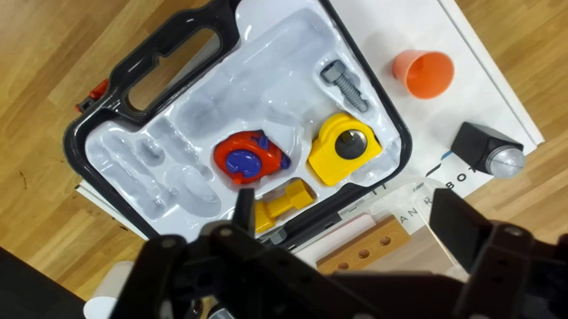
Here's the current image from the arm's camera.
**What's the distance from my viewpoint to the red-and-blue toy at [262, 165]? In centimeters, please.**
It's about 30.9 centimeters away.

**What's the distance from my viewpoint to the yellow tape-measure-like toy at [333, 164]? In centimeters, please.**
It's about 29.7 centimeters away.

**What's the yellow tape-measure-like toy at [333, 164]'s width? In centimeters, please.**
Close to 6.4 centimeters.

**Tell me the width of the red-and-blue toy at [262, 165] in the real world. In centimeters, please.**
Best guess: 5.9 centimeters.

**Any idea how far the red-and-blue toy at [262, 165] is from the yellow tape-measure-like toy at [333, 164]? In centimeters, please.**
I get 6.6 centimeters.

